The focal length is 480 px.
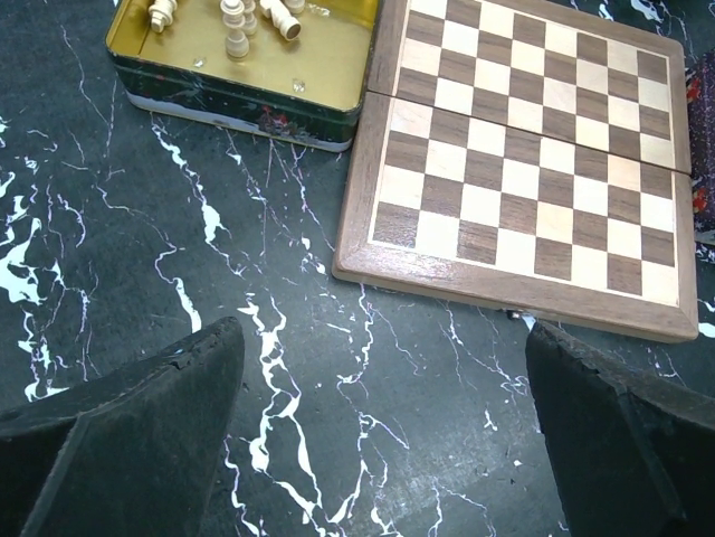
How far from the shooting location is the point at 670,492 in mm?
69

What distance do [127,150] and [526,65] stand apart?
1.059 ft

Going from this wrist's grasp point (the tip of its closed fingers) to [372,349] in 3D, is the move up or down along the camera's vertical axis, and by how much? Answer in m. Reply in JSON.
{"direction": "down", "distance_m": 0.038}

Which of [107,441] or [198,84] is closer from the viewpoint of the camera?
[107,441]

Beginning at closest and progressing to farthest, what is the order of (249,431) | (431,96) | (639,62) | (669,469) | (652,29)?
(669,469)
(249,431)
(431,96)
(639,62)
(652,29)

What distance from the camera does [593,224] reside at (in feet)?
1.207

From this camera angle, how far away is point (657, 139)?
400mm

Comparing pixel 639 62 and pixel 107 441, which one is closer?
pixel 107 441

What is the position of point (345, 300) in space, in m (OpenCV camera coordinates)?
(-0.008, 0.023, 0.349)

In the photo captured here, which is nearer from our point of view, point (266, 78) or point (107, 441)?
point (107, 441)

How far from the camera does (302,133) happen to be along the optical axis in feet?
1.188

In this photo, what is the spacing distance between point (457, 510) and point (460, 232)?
0.193m

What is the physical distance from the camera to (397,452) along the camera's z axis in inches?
12.82

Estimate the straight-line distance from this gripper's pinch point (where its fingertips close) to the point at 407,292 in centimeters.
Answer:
20.5

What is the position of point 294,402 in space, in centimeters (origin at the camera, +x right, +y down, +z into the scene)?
(-4.2, 8.9, 32.5)

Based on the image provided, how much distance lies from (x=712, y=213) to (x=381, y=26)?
1.010 feet

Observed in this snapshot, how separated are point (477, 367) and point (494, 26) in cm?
28.8

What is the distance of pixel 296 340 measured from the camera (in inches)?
13.24

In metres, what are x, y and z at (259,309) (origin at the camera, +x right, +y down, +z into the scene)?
(-0.067, 0.028, 0.339)

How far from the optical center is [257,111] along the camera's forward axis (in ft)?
1.128

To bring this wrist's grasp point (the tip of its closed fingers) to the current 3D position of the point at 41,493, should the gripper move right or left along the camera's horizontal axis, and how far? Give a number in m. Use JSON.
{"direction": "left", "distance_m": 0.050}

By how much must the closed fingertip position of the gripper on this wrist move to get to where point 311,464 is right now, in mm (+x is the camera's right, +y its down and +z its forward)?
(-38, 109, 167)

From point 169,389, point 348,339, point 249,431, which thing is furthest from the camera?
point 348,339

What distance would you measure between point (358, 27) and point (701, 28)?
1.214 feet

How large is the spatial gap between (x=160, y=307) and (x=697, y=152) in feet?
1.469

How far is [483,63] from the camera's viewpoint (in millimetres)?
394

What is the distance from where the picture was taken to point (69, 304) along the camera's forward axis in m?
0.322
